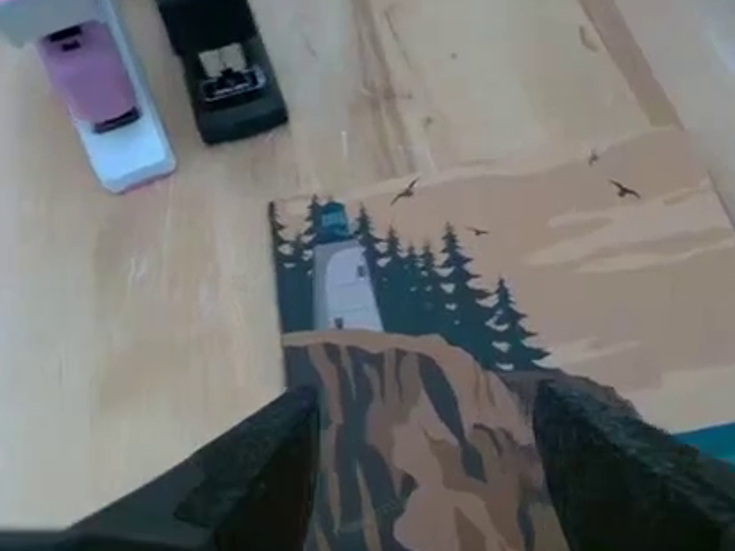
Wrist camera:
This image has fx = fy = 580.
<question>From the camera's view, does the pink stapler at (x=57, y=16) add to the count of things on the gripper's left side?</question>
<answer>yes</answer>
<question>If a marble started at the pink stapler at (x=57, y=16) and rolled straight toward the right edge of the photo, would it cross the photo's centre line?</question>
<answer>yes</answer>
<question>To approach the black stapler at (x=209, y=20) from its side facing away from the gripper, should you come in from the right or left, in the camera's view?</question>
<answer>left</answer>
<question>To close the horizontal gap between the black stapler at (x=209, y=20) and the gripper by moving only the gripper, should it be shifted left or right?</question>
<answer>left</answer>
